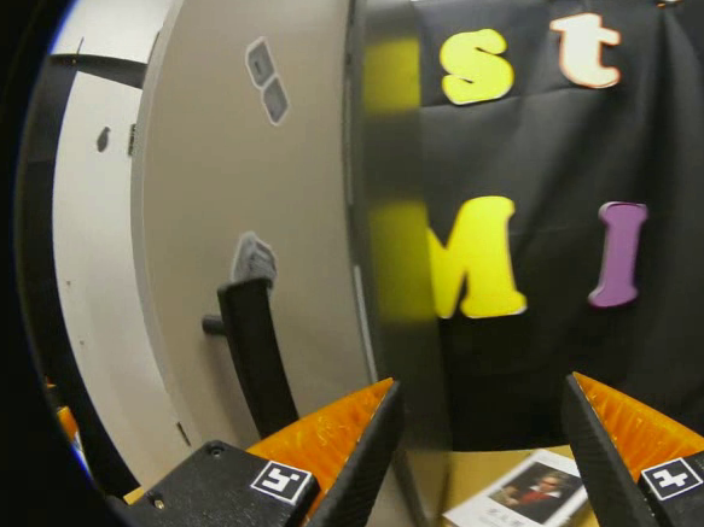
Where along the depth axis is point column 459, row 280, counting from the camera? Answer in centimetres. 82.1 cm
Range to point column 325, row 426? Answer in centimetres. 11.5 cm
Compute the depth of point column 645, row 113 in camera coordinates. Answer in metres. 0.599 m
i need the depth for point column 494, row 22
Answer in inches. 28.4 in
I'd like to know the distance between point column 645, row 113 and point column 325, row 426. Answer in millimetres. 979 mm
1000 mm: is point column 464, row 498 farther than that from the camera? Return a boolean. False
